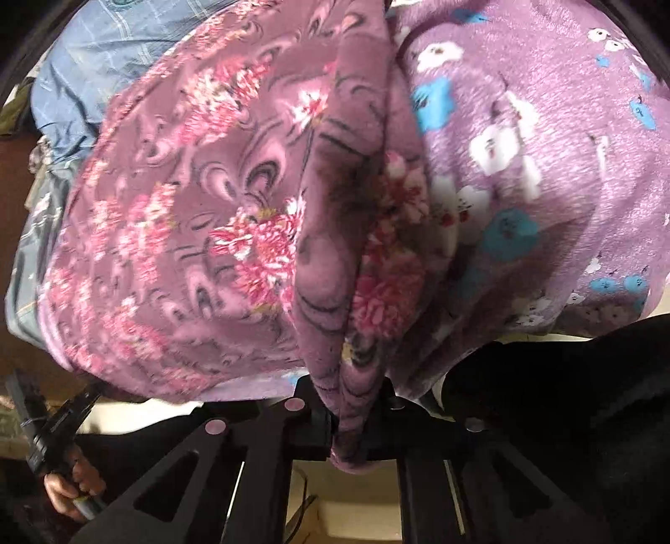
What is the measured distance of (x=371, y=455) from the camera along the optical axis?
0.06 m

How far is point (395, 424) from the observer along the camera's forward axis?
73 mm

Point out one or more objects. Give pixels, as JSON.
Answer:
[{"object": "lilac garment", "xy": [544, 137]}]

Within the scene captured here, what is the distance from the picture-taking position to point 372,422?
0.07m

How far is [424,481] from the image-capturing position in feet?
0.16

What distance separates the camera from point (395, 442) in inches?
2.57

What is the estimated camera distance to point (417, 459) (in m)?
0.06

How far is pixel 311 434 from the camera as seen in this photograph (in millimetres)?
72
